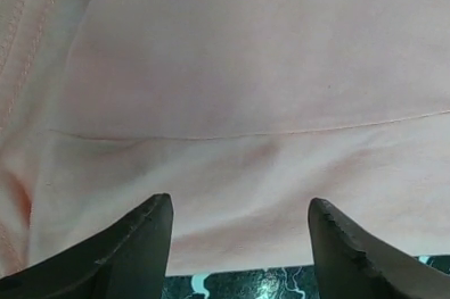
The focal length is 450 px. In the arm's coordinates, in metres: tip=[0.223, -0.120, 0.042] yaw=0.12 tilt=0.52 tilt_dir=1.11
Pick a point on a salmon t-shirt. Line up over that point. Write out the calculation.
Salmon t-shirt: pixel (247, 47)
Where the gripper would land: (214, 165)
Offset right in the picture ≈ 0.013 m
Offset up in the picture ≈ 0.047 m
Picture right, in the arm's axes = (cos(yaw), sin(yaw)) = (cos(0.12), sin(0.12)) = (0.993, 0.120)
Picture up, in the arm's axes = (-sin(yaw), cos(yaw)) = (-0.120, 0.993)
Move = offset right × picture right + offset up × picture up = 0.013 × (0.993, 0.120) + 0.047 × (-0.120, 0.993) = (0.007, 0.048) m
New position = tip + move = (0.223, -0.120) + (0.007, 0.048) = (0.230, -0.072) m
Distance to move = √(0.007² + 0.048²) = 0.049 m
Lined up before the move (within 0.02 m)? 0.049 ≥ 0.02, so no
